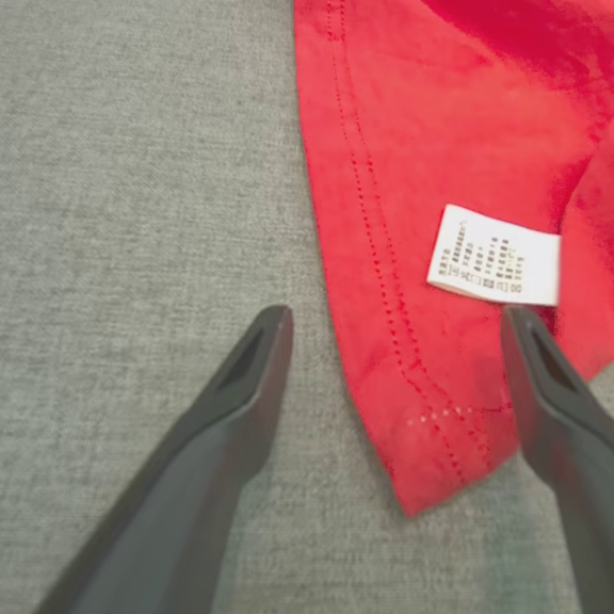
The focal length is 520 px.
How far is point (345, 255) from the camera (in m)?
0.123
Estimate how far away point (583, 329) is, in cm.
12.1
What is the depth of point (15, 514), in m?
0.086
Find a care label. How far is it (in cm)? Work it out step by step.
Position in the image: (496, 255)
Opposite edges: (436, 243), (557, 278)
Size in pixels = sqrt((557 - 436)**2 + (278 - 243)**2) = 126 px
True size ~ 3.1 cm
Depth = focal length * true size / size in pixels = 520 * 3.1 / 126 = 12.8 cm
